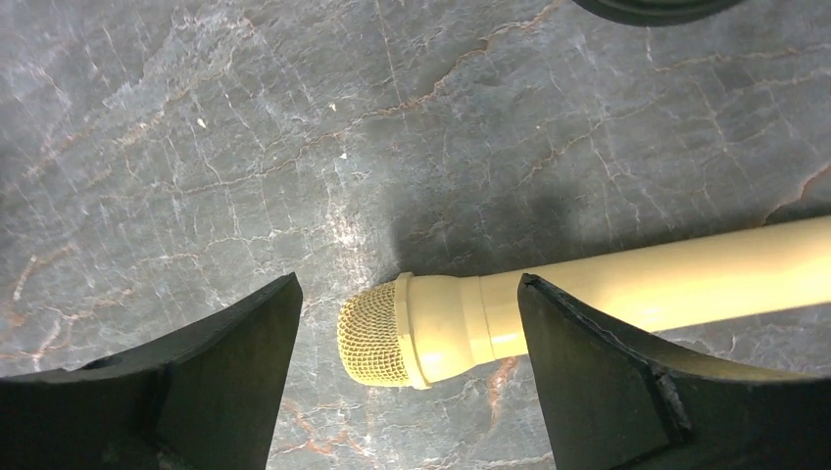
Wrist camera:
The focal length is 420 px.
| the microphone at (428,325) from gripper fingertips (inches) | 0.9 |
